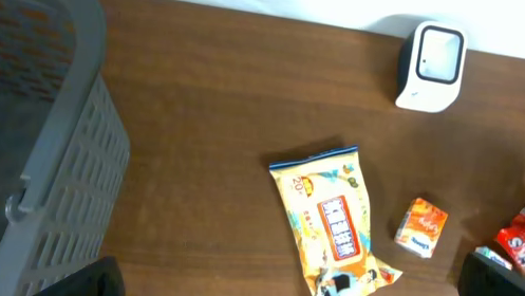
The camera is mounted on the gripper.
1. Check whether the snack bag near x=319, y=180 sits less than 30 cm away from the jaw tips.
No
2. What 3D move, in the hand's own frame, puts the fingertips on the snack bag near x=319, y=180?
Right by 3.6 cm; down by 18.3 cm; forward by 36.1 cm
